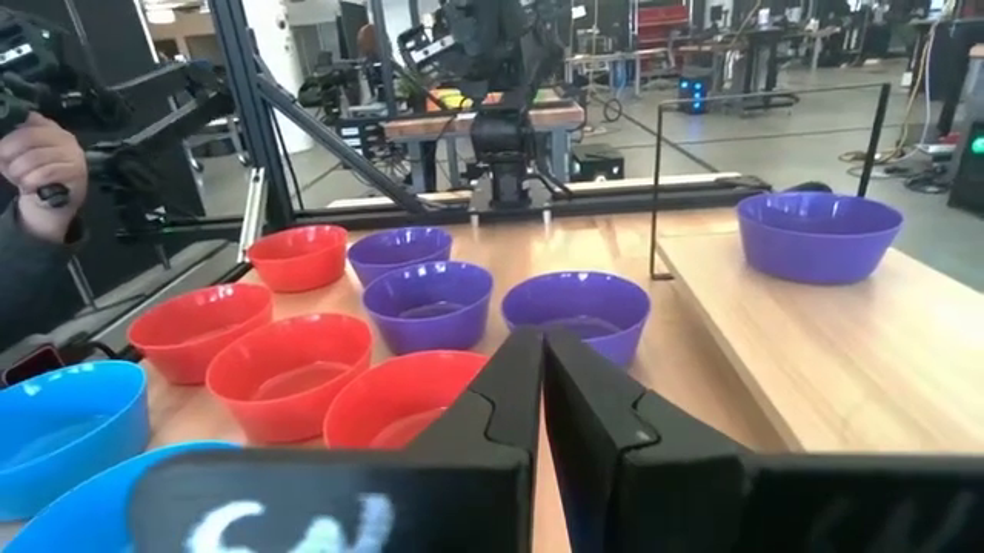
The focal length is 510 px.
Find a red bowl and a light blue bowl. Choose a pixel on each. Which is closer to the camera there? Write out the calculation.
Red bowl: at (203, 320), depth ≈ 57.5 cm
Light blue bowl: at (80, 524), depth ≈ 29.9 cm
Compare the depths: 29.9 < 57.5
Closer: light blue bowl
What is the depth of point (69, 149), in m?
0.532
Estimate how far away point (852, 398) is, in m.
0.321
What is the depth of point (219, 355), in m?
0.444
